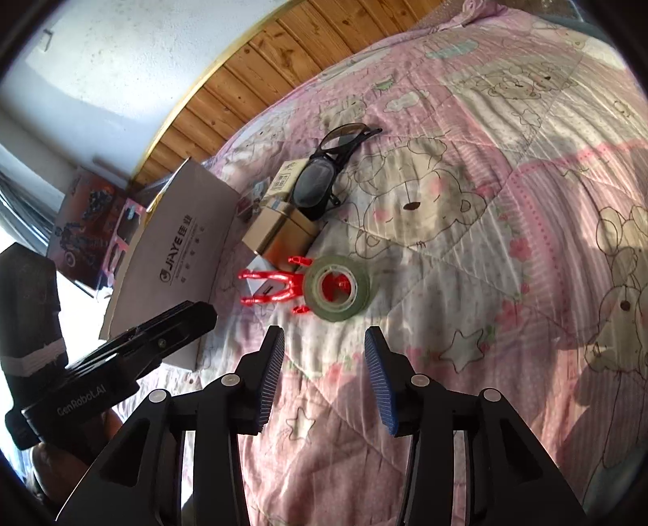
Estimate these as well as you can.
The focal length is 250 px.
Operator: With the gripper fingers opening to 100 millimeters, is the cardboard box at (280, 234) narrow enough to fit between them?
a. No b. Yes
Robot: b. Yes
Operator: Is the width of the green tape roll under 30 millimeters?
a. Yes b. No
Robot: b. No
